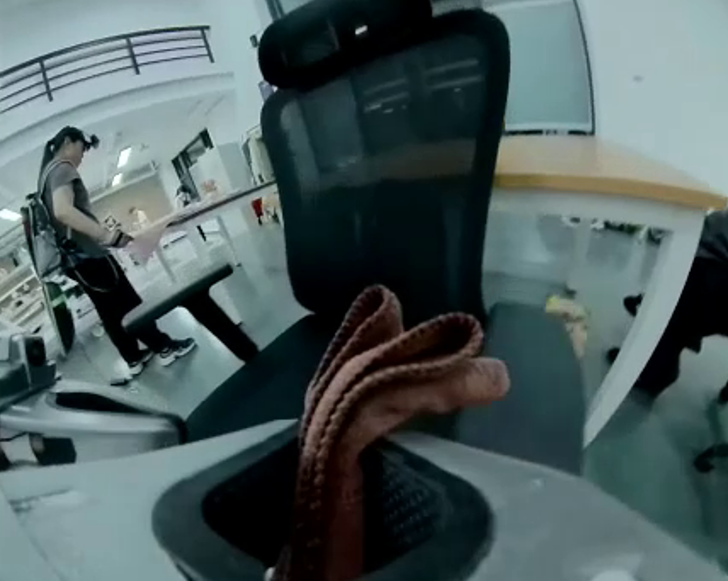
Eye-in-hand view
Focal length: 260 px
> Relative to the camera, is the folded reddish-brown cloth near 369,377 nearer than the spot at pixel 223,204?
yes
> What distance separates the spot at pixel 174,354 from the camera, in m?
It's 1.397 meters away.
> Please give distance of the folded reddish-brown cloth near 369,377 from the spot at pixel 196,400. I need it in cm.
Just about 136.8 centimeters.
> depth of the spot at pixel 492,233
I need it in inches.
75.7 inches, roughly.
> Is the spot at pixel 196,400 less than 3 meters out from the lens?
yes
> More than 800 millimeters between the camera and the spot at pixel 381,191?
no
